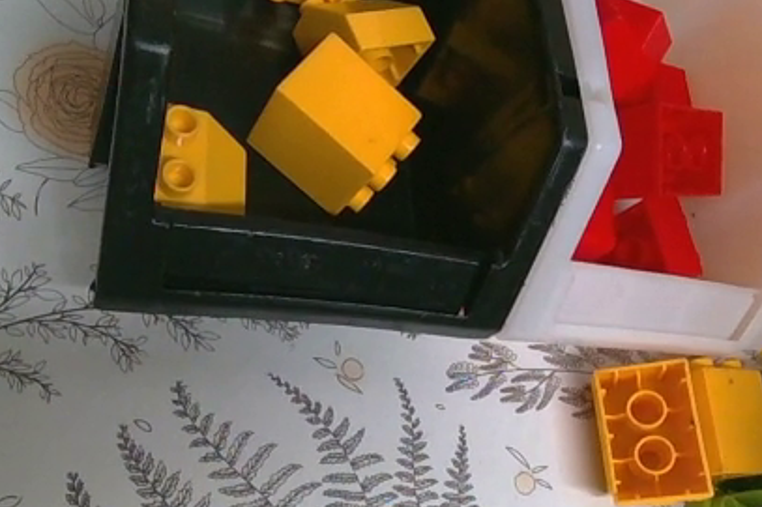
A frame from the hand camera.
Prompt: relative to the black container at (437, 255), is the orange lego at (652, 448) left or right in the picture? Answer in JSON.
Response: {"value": "right"}

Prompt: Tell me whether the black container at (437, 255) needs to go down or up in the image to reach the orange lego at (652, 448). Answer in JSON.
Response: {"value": "down"}

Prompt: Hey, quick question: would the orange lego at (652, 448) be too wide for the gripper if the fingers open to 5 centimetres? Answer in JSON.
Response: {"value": false}

